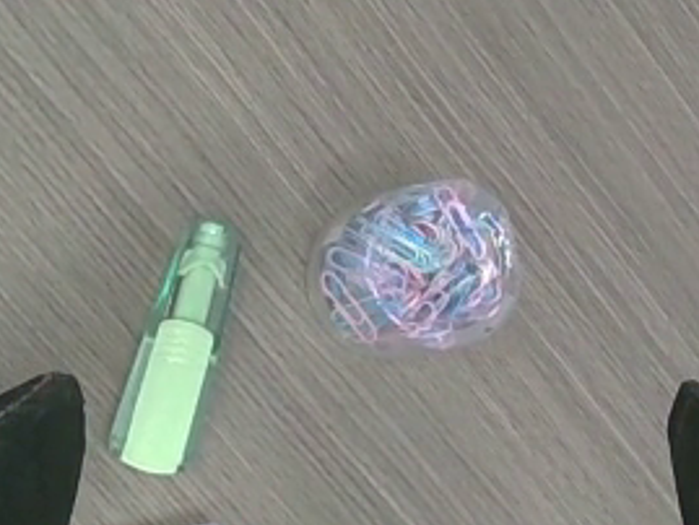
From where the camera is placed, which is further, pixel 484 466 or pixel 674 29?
pixel 674 29

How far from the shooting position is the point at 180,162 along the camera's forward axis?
13.90 inches

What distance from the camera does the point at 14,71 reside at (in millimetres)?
335

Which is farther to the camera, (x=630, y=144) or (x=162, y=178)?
(x=630, y=144)

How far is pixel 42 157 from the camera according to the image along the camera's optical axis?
335mm

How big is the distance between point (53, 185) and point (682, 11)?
0.930 feet

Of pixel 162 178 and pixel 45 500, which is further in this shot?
pixel 162 178

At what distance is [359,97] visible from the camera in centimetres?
38.2

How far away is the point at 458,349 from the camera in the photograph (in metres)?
0.39

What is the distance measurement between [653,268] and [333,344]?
0.489 feet

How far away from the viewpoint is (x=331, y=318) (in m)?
0.35

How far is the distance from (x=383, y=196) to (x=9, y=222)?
12.1 centimetres

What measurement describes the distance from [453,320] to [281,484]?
83 millimetres

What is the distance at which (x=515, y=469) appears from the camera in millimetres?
388

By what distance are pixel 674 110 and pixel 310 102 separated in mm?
170

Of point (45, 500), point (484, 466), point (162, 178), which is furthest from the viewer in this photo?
point (484, 466)

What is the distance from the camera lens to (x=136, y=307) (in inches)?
13.41

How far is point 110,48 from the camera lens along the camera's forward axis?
34.8cm

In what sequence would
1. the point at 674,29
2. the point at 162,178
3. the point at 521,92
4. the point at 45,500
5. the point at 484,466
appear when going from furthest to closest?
the point at 674,29
the point at 521,92
the point at 484,466
the point at 162,178
the point at 45,500

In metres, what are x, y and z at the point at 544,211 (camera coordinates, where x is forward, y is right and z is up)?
(0.407, 0.078, 0.020)

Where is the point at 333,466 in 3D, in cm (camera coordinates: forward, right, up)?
(36.0, -0.5, -7.2)

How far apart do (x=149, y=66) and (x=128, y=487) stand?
14.2 cm

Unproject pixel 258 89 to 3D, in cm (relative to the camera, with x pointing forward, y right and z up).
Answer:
(36.7, -3.2, 6.2)
